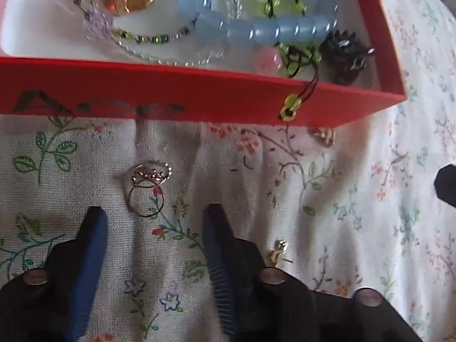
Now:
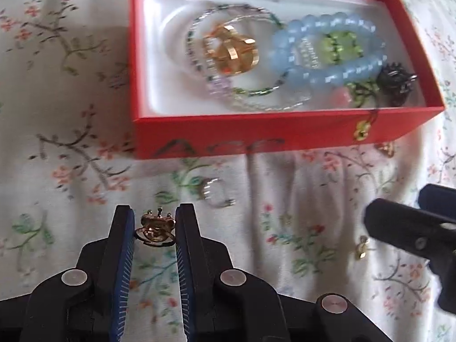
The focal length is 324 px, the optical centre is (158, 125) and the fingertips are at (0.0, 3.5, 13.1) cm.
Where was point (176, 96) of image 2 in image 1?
[39, 35]
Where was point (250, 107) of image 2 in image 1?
[135, 56]
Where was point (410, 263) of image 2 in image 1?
[337, 278]
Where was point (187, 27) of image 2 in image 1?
out of view
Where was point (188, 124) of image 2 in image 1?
[42, 68]
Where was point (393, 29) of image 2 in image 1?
out of view
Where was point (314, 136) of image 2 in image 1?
[224, 106]
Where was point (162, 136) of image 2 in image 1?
[12, 82]
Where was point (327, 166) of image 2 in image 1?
[242, 146]
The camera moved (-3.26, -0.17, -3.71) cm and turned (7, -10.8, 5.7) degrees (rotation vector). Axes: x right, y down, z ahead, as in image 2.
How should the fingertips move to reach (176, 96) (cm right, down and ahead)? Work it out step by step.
Same point in image 1: (39, 35)
Lens distortion: too large to triangulate
Depth ~ 15.4 cm
Right of the camera = (x - centre x) * depth / focal length = (176 - 158) * 15.4 / 324 = 0.9 cm
Down from the camera = (y - centre y) * depth / focal length = (96 - 125) * 15.4 / 324 = -1.4 cm
Offset = (right, down, depth) - fingertips = (0.9, -1.4, 15.4) - (0.0, 3.5, 13.1) = (0.9, -4.9, 2.3) cm
Would closing now pinch that exact spot? no
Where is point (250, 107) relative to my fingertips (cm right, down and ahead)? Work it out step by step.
Same point in image 1: (135, 56)
Lens distortion: small
With the camera's turn undone = (135, 56) rotated by (-7, 10.8, -5.7) degrees = (191, 96)
Shift in x = 191 - 250 = -59 px
Pixels from centre = 191 - 158 = 33 px
Depth = (focal length * move right - pixels from centre * move ahead) / shift = (324 * (-3.26) - 33 * (-3.71)) / (-59) = (-1056.24 - (-122.43)) / (-59) = -933.81 / (-59) = 15.8 cm
Right of the camera = (x - centre x) * depth / focal length = (250 - 158) * 15.8 / 324 = 4.5 cm
Down from the camera = (y - centre y) * depth / focal length = (107 - 125) * 15.8 / 324 = -0.9 cm
Offset = (right, down, depth) - fingertips = (4.5, -0.9, 15.8) - (0.0, 3.5, 13.1) = (4.5, -4.4, 2.7) cm
Would closing now pinch that exact spot? no
